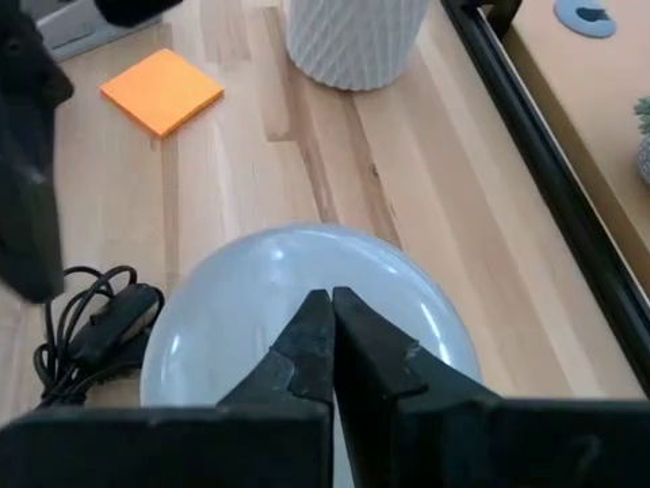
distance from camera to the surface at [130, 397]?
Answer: around 25.7 cm
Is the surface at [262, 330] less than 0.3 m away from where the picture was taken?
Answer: yes
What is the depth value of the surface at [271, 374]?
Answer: around 6.6 cm
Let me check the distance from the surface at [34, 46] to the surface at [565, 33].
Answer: around 55.2 cm
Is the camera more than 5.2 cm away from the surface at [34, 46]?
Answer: yes
